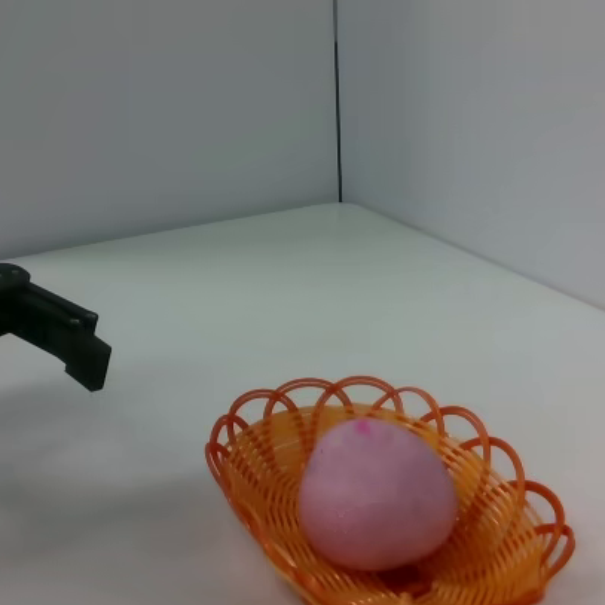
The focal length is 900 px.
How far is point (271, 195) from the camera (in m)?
0.93
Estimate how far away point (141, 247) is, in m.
0.85
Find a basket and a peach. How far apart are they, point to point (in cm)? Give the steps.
Basket: pixel (250, 460), depth ≈ 43.7 cm
Peach: pixel (376, 495), depth ≈ 36.6 cm
Gap across the image ≈ 5.0 cm
Depth gap = 43.7 − 36.6 = 7.1 cm
Distance = √(gap across the image² + depth gap²) = √(5.0² + 7.1²) = 8.7 cm
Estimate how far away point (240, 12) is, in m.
0.86
